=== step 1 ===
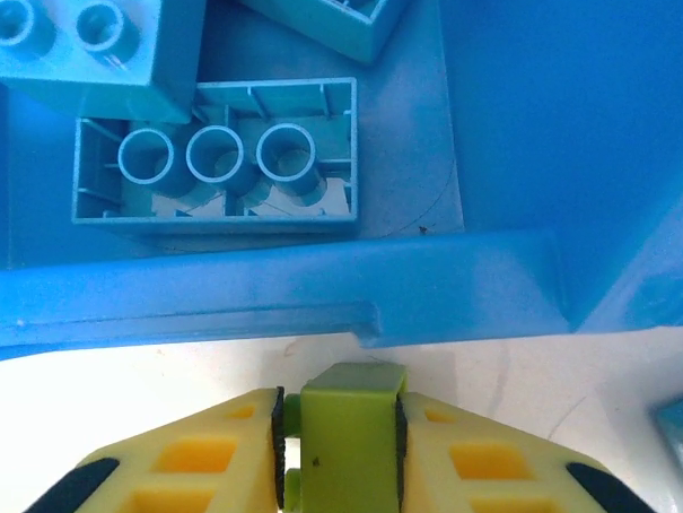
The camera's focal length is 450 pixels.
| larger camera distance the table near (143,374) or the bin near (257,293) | the table |
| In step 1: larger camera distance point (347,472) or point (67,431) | point (67,431) |
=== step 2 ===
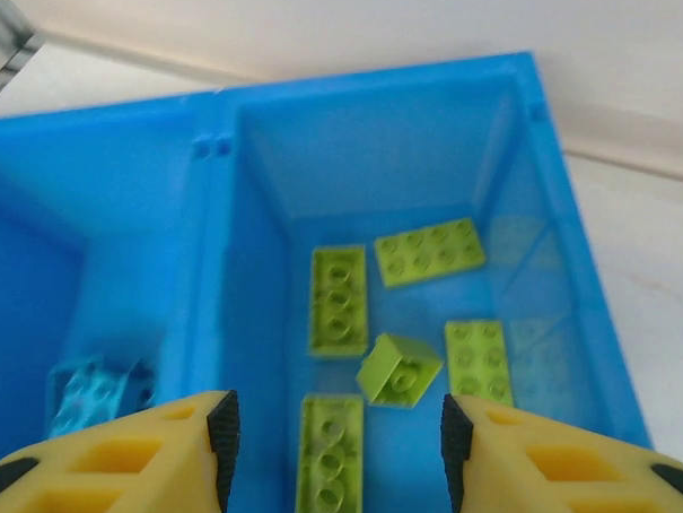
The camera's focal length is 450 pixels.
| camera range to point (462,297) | 27.1 cm |
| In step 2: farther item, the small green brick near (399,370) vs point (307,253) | point (307,253) |
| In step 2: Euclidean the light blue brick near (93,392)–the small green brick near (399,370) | 16.2 cm |
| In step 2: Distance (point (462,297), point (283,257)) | 11.2 cm |
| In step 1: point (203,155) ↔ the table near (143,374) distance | 6.3 cm |
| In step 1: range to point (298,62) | 11.9 cm |
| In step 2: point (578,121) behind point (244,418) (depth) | 11.1 cm |
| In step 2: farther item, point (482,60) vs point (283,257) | point (283,257) |
